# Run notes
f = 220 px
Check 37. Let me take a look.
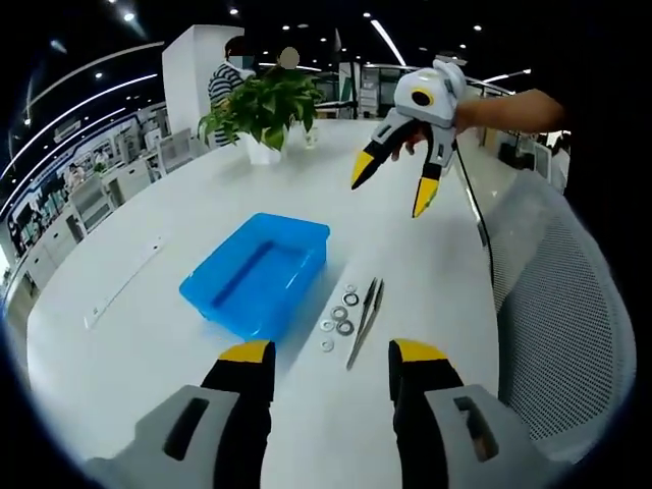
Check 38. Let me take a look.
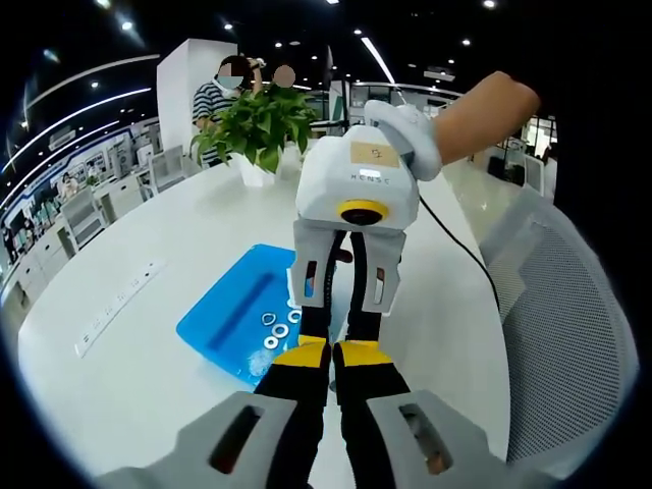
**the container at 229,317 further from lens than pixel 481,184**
No

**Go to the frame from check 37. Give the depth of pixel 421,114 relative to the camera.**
About 21.6 centimetres

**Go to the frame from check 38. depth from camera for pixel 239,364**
About 19.1 centimetres

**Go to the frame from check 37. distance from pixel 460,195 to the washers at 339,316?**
About 44.4 centimetres

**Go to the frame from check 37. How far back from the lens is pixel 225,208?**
About 44.1 centimetres

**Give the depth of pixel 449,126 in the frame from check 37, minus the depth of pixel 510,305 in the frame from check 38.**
-4.0 centimetres

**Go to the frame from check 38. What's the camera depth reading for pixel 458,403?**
About 14.2 centimetres

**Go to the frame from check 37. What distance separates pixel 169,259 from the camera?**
About 31.2 centimetres

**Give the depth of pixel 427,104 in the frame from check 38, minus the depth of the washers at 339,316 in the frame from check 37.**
447.4 centimetres

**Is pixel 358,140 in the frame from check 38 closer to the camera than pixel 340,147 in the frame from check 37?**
Yes

